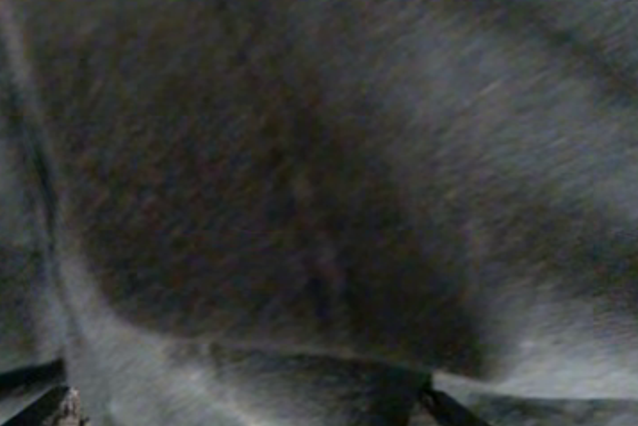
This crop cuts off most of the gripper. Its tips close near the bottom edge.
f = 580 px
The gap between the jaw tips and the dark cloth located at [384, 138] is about 5.1 centimetres.
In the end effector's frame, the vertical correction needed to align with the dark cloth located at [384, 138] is 4.2 centimetres up.
